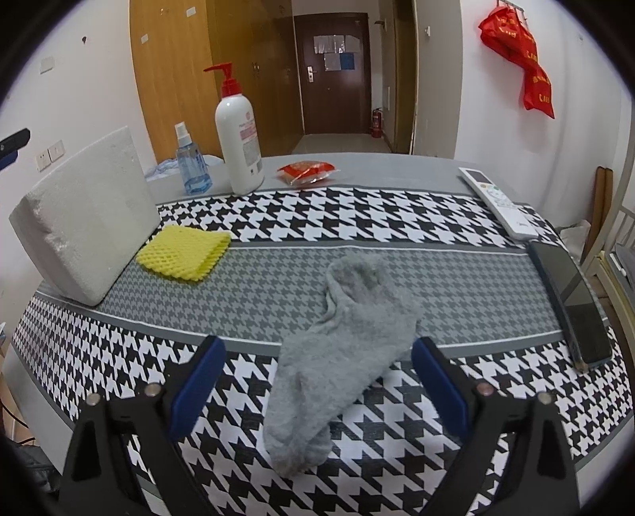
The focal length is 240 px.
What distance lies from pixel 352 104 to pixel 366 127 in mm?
417

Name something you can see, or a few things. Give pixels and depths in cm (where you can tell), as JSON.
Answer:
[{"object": "tabletop", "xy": [396, 222], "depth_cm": 25.6}, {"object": "grey sock", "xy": [337, 341]}]

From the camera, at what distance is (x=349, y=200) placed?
294 mm

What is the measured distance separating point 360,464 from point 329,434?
0.099ft

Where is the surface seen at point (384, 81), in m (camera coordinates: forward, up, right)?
(2.470, 2.563, 0.902)

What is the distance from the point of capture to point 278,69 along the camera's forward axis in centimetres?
187.1

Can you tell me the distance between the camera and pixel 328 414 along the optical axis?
88 millimetres

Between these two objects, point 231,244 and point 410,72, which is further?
point 410,72

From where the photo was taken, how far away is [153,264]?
0.720ft

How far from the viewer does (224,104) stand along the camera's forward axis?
0.803 feet

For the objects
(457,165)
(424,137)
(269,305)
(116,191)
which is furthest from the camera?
(424,137)

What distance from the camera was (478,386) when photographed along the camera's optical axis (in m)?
0.06

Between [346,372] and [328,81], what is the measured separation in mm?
3819

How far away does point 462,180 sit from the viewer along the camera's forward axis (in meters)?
0.34

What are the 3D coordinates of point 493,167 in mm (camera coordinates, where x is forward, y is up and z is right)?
(1004, 571, 978)

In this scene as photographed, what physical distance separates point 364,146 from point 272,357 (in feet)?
10.32

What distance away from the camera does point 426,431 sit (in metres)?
0.11

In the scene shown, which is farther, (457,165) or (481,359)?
(457,165)
